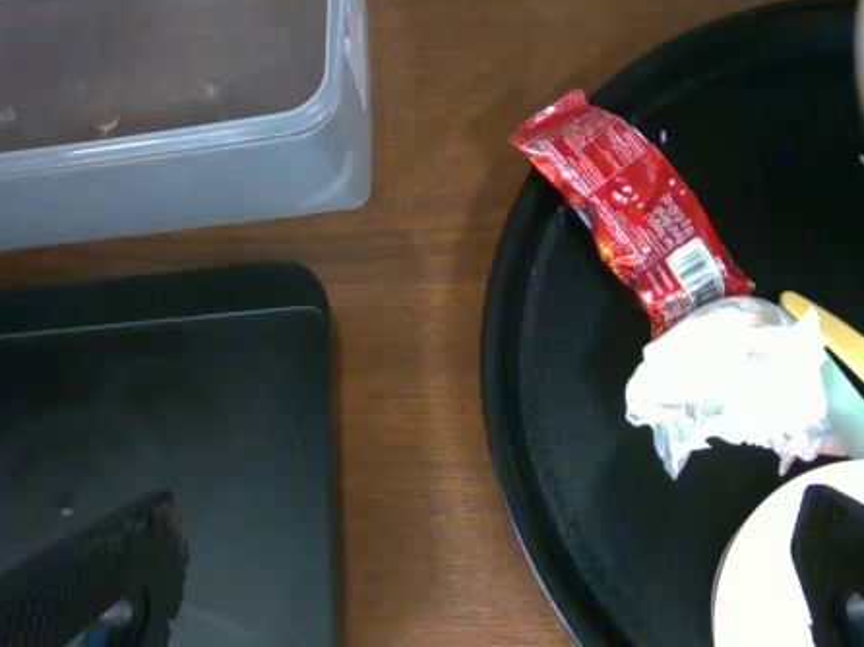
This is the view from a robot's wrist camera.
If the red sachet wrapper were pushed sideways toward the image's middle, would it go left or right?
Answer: left
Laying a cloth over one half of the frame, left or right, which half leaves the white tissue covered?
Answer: right
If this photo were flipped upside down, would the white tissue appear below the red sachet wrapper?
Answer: no
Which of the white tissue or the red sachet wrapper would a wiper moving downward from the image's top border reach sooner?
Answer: the red sachet wrapper
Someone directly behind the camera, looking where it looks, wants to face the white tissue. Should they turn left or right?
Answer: right
